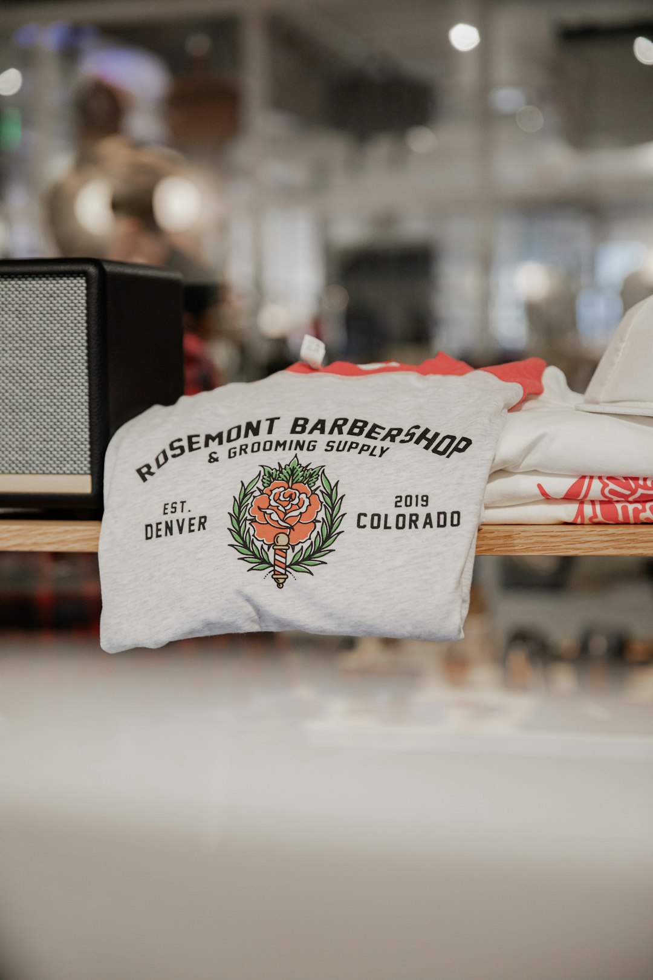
Could you estimate how far the heather gray fabric is from the camera?
(a) 28 in
(b) 43 in
(c) 18 in
(d) 11 in
Answer: (b) 43 in
